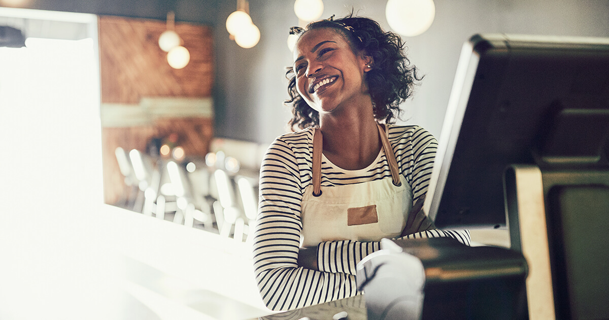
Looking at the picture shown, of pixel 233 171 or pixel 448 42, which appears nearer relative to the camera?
pixel 448 42

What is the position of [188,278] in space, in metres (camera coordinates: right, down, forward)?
(-1.03, 1.04, 3.99)

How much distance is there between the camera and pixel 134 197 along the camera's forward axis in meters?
7.45

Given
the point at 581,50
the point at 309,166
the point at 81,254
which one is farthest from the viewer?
the point at 81,254

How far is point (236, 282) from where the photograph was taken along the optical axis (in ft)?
12.7

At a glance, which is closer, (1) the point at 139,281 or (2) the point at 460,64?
(2) the point at 460,64

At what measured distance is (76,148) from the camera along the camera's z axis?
862 cm

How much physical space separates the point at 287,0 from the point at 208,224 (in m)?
3.21

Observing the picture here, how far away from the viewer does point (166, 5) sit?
7.38 metres

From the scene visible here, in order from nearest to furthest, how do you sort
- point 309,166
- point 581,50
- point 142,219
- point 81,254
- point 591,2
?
point 581,50, point 309,166, point 591,2, point 81,254, point 142,219

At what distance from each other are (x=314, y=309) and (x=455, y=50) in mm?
3670

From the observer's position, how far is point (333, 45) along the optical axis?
125 cm

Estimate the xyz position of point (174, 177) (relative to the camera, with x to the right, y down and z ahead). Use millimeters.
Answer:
(-1583, 207, 5508)

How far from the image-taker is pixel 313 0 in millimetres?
3861

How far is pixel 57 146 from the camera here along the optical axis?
880 cm

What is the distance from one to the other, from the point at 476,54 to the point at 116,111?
7407mm

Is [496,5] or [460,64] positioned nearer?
[460,64]

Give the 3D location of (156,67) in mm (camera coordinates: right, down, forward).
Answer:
(-2459, -1539, 7500)

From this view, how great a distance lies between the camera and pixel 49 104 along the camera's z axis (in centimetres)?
847

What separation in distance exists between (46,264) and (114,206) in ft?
9.38

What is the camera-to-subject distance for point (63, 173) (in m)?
8.87

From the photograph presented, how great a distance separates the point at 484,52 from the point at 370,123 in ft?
2.33

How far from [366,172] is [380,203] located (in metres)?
0.10
